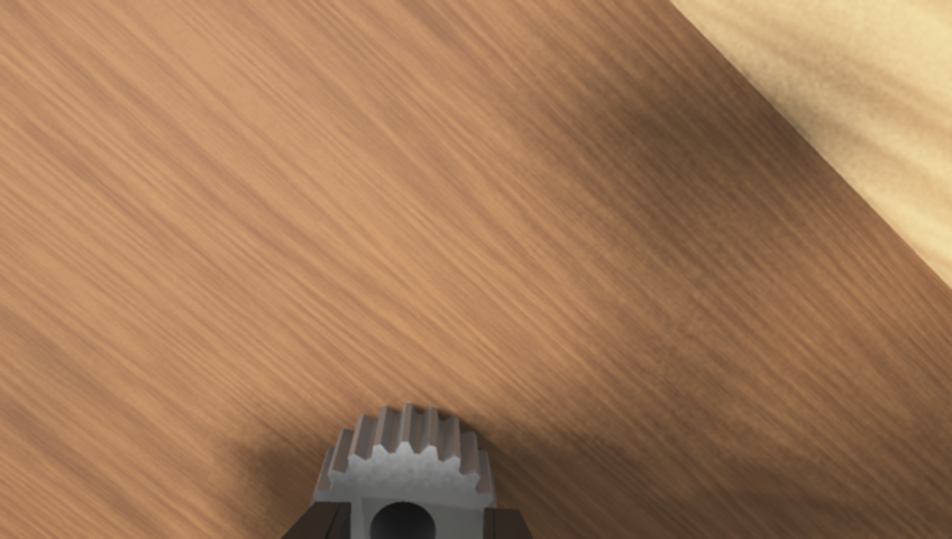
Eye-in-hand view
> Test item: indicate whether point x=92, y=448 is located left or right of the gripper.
left
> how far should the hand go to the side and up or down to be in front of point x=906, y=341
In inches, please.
4.1 right; 1.2 up
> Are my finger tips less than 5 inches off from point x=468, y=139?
Yes.
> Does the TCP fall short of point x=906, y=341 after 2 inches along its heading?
No.
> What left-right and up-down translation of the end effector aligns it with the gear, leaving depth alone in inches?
0.1 left; 0.4 up
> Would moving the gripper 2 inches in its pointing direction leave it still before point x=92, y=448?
No.
